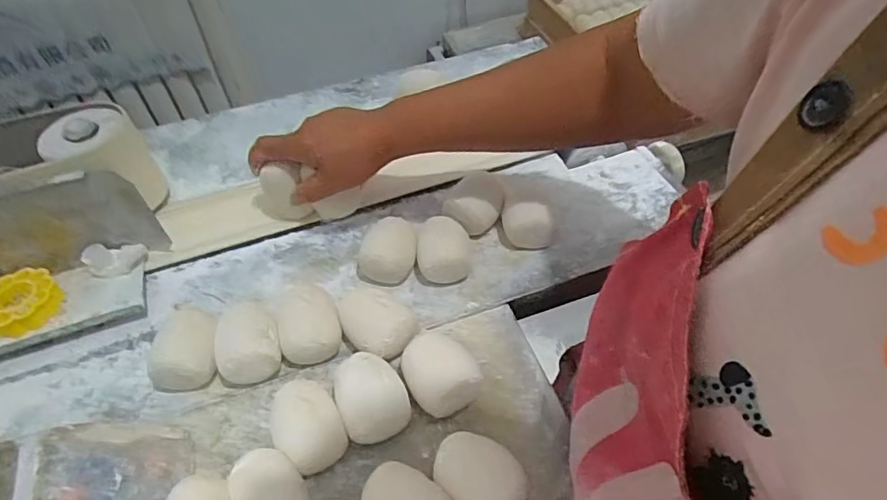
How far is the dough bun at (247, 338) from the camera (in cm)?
43.2
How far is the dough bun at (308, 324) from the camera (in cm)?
43.5
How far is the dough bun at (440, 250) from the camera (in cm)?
48.4
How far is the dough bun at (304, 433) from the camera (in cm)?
38.6
